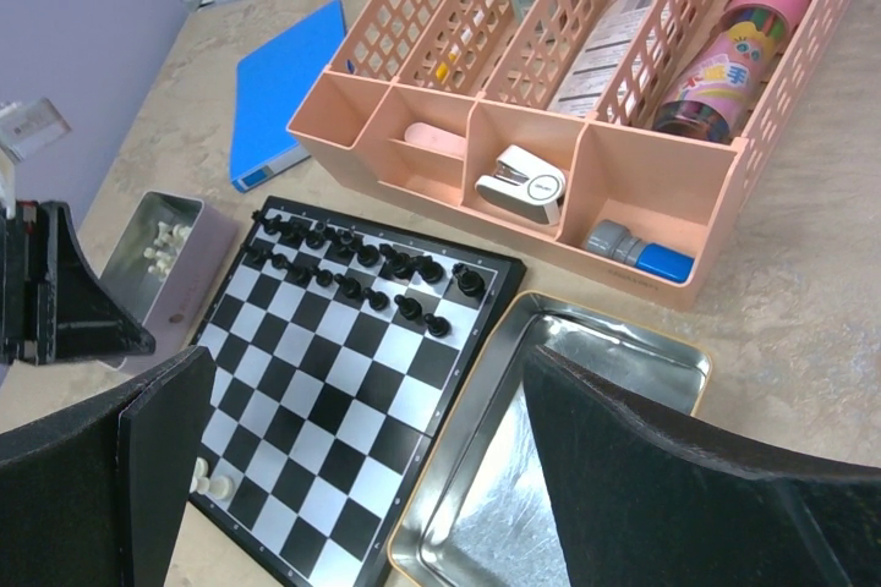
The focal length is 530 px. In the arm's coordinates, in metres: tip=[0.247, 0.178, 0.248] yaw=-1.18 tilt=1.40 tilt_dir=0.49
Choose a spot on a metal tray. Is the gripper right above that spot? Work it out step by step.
Metal tray: at (475, 532)
Spot straight below the gripper: (554, 474)
Error right in the picture ≈ -0.056 m
Error up in the picture ≈ -0.031 m
Picture right, in the arm's axes = (cos(yaw), sin(yaw)) = (cos(-1.18), sin(-1.18)) = (0.381, -0.925)
Picture up, in the arm's axes = (-sin(yaw), cos(yaw)) = (0.925, 0.381)
Move = error right · picture right + error up · picture up = -0.056 · (0.381, -0.925) + (-0.031) · (0.925, 0.381) = (-0.050, 0.040) m
Target = tip + move = (0.247, 0.178) + (-0.050, 0.040) = (0.197, 0.218) m
Distance to move = √((-0.050)² + 0.040²) = 0.064 m
Lined up (within 0.02 m)? 0.064 ≥ 0.02, so no
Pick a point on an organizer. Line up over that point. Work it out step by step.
Organizer: at (450, 66)
Spot straight below the gripper: (554, 474)
Error right in the picture ≈ -0.031 m
Error up in the picture ≈ 0.351 m
Picture right, in the arm's axes = (cos(yaw), sin(yaw)) = (cos(-1.18), sin(-1.18)) = (0.381, -0.925)
Picture up, in the arm's axes = (-sin(yaw), cos(yaw)) = (0.925, 0.381)
Move = error right · picture right + error up · picture up = -0.031 · (0.381, -0.925) + 0.351 · (0.925, 0.381) = (0.313, 0.162) m
Target = tip + move = (0.247, 0.178) + (0.313, 0.162) = (0.560, 0.340) m
Distance to move = √(0.313² + 0.162²) = 0.352 m
Already lined up (within 0.02 m)? 0.352 ≥ 0.02, so no
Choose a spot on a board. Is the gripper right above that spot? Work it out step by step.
Board: at (338, 379)
Spot straight below the gripper: (554, 474)
Error right in the picture ≈ -0.151 m
Error up in the picture ≈ 0.083 m
Picture right, in the arm's axes = (cos(yaw), sin(yaw)) = (cos(-1.18), sin(-1.18)) = (0.381, -0.925)
Picture up, in the arm's axes = (-sin(yaw), cos(yaw)) = (0.925, 0.381)
Move = error right · picture right + error up · picture up = -0.151 · (0.381, -0.925) + 0.083 · (0.925, 0.381) = (0.019, 0.171) m
Target = tip + move = (0.247, 0.178) + (0.019, 0.171) = (0.266, 0.349) m
Distance to move = √(0.019² + 0.171²) = 0.172 m
Lined up (within 0.02 m)? 0.172 ≥ 0.02, so no
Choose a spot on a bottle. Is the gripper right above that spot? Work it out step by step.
Bottle: at (702, 110)
Spot straight below the gripper: (554, 474)
Error right in the picture ≈ 0.132 m
Error up in the picture ≈ 0.201 m
Picture right, in the arm's axes = (cos(yaw), sin(yaw)) = (cos(-1.18), sin(-1.18)) = (0.381, -0.925)
Picture up, in the arm's axes = (-sin(yaw), cos(yaw)) = (0.925, 0.381)
Move = error right · picture right + error up · picture up = 0.132 · (0.381, -0.925) + 0.201 · (0.925, 0.381) = (0.236, -0.046) m
Target = tip + move = (0.247, 0.178) + (0.236, -0.046) = (0.483, 0.132) m
Distance to move = √(0.236² + (-0.046)²) = 0.240 m
Lined up (within 0.02 m)? 0.240 ≥ 0.02, so no
